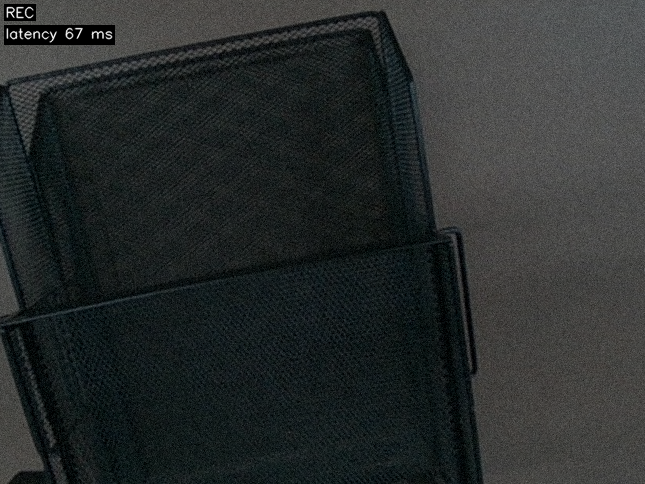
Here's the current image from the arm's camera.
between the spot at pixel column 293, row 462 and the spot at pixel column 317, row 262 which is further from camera the spot at pixel column 293, row 462
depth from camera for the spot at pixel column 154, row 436 about 477 mm
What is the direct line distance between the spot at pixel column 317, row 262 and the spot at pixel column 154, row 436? about 255 mm
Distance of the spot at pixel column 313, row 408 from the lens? about 486 mm
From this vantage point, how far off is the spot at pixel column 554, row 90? about 472 mm
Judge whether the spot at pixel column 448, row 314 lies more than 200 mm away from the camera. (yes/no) yes
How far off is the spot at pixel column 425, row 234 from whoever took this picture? about 342 mm
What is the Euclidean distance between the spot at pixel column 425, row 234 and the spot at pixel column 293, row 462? about 246 mm
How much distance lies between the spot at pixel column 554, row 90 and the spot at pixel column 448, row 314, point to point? about 221 mm
